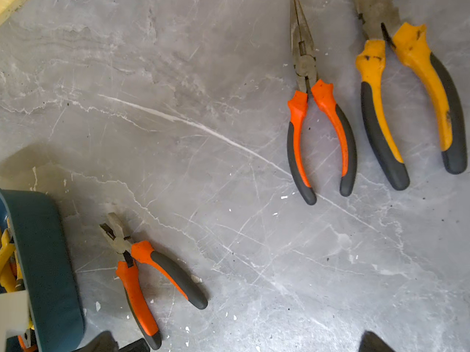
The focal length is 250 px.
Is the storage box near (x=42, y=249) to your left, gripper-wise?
Yep.

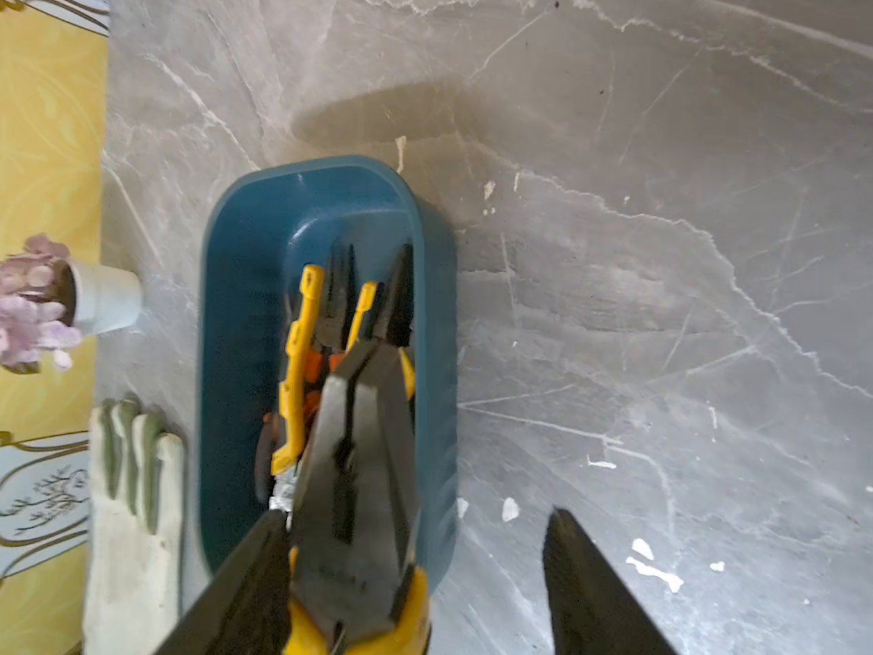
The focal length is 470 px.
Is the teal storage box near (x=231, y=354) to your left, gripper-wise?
Yep.

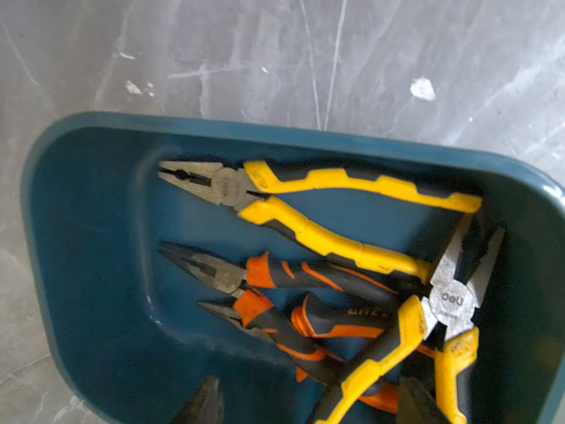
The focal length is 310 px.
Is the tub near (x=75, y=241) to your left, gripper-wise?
Yep.

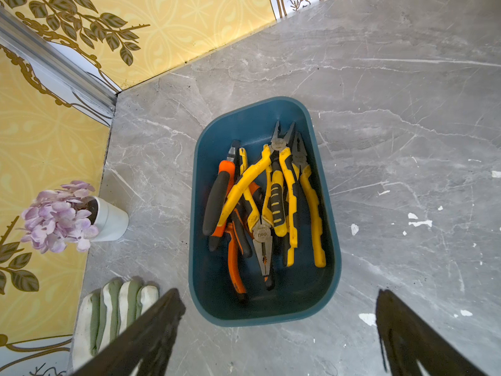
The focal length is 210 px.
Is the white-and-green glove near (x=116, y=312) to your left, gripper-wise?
Yep.

